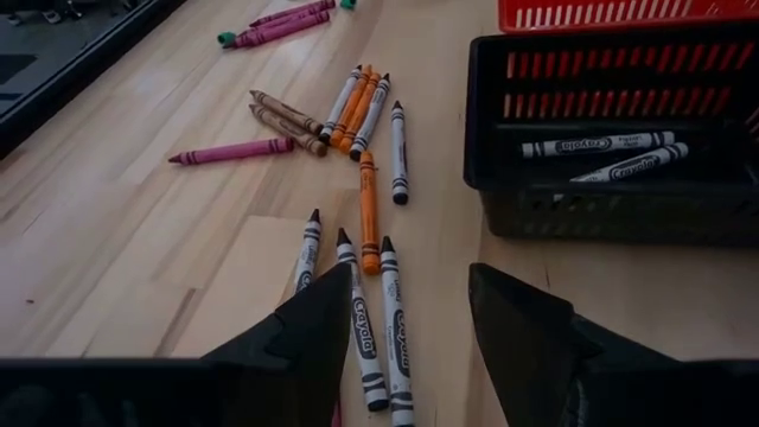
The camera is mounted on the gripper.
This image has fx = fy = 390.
Q: If I flick the black basket near (565, 84) sideways toward whichever left-or-right border of the image is closest, does it go left or right?
A: right
Q: To reach the black basket near (565, 84) from the image centre, should the gripper move towards or away from the image's right edge?
A: towards
